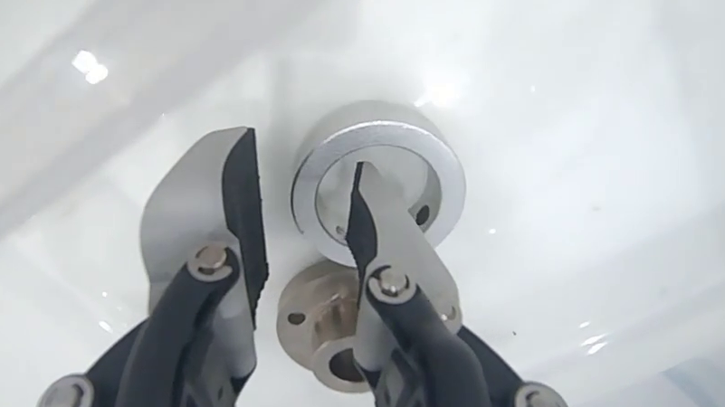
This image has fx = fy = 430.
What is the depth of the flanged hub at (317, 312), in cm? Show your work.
Physical size ≈ 4.2 cm
Edges: (313, 264), (325, 385)
Apparent size = √((325 − 313)² + (385 − 264)²) = 122 px
Distance = focal length × physical size ÷ apparent size = 430 × 4.2 ÷ 122 = 14.8 cm
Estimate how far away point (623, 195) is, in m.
0.141
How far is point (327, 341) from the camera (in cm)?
14.1
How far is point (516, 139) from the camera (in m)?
0.132
